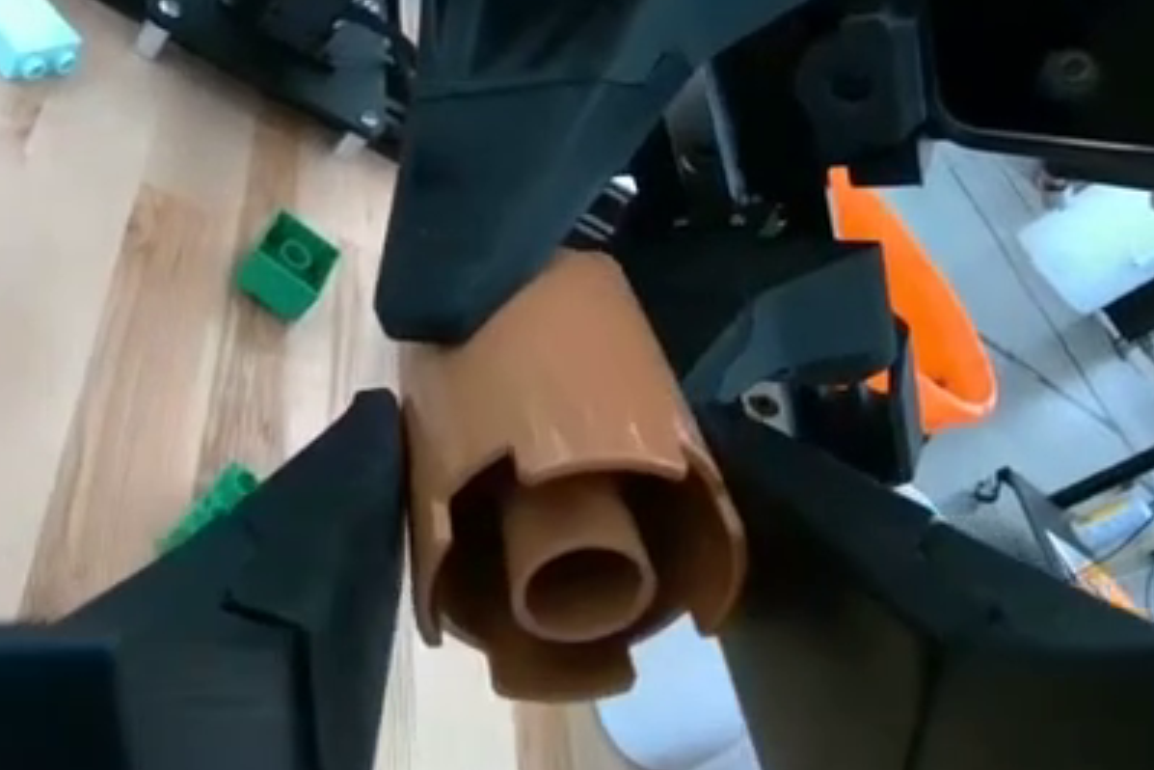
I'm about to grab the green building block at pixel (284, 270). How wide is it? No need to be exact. 3 centimeters
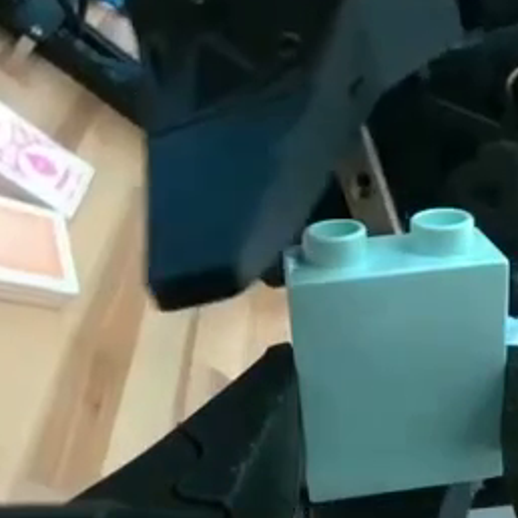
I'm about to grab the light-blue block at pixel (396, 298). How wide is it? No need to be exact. 3 centimeters
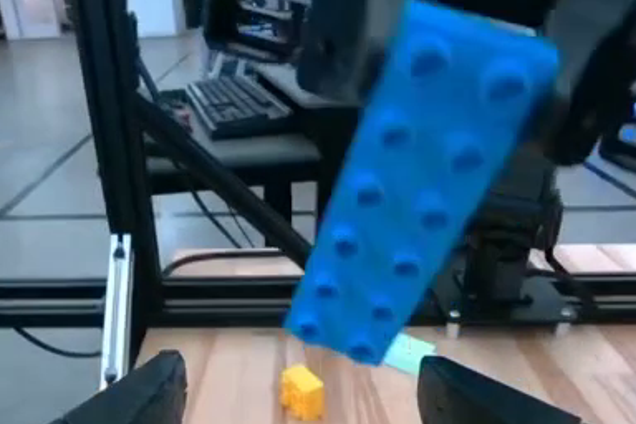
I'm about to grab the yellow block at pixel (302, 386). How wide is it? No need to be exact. 4 centimeters
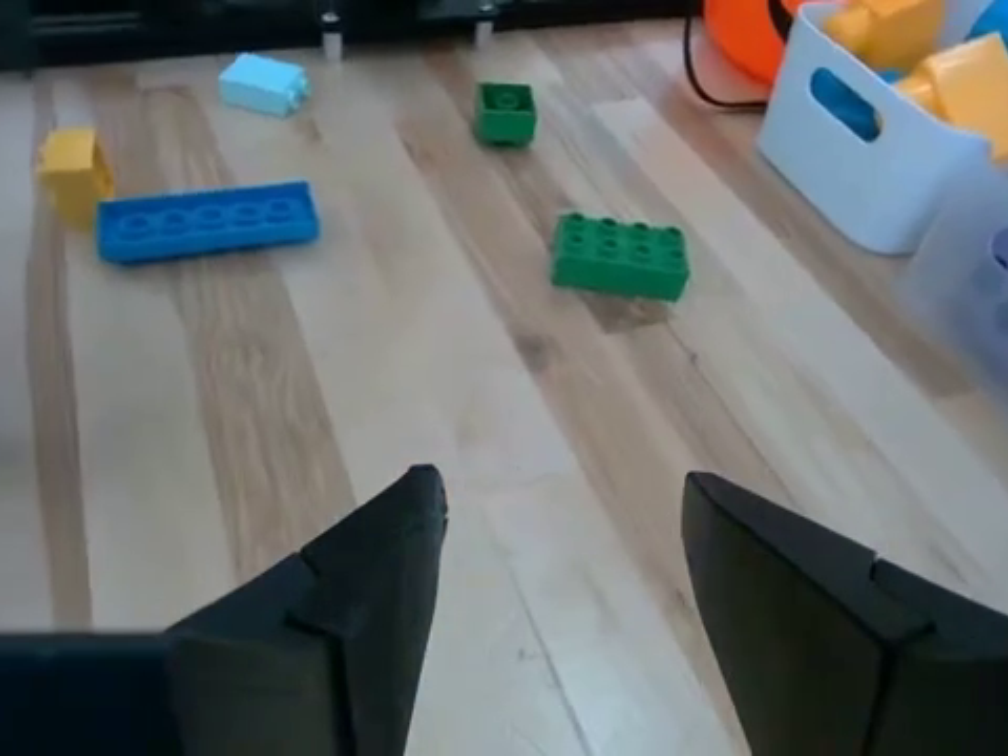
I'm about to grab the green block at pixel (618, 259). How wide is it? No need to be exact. 4 centimeters
